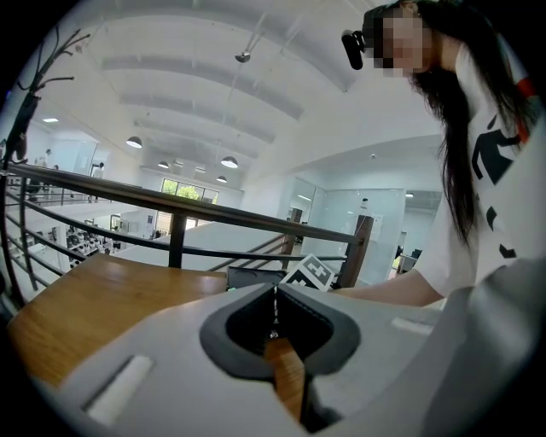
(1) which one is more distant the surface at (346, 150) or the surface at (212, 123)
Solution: surface at (212, 123)
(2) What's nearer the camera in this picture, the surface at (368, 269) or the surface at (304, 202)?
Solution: surface at (368, 269)
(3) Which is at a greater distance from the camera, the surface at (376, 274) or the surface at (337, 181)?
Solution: surface at (337, 181)
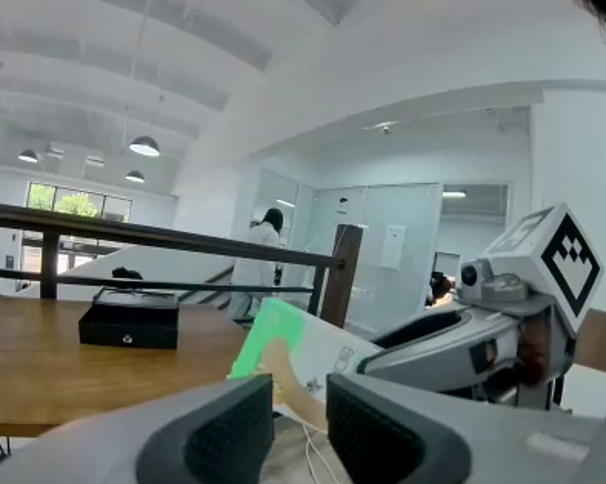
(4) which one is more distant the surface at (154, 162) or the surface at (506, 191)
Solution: surface at (154, 162)
